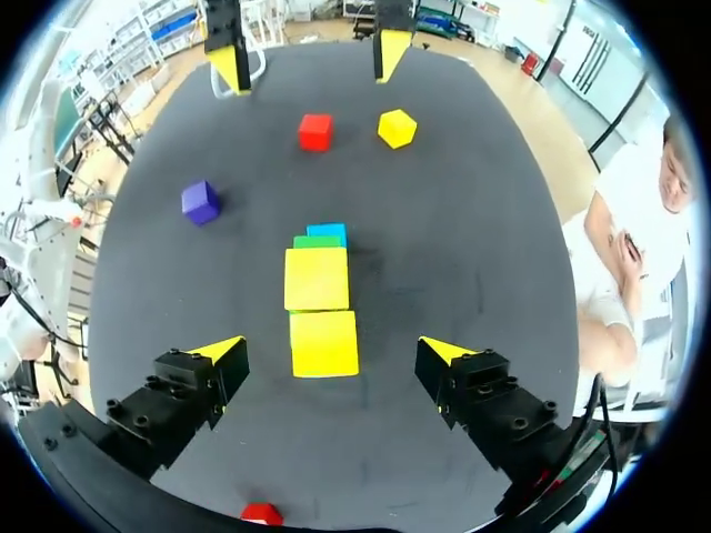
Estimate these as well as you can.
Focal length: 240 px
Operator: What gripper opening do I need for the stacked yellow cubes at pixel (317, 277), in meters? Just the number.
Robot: 0.03
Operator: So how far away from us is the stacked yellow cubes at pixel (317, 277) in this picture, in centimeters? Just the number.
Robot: 11
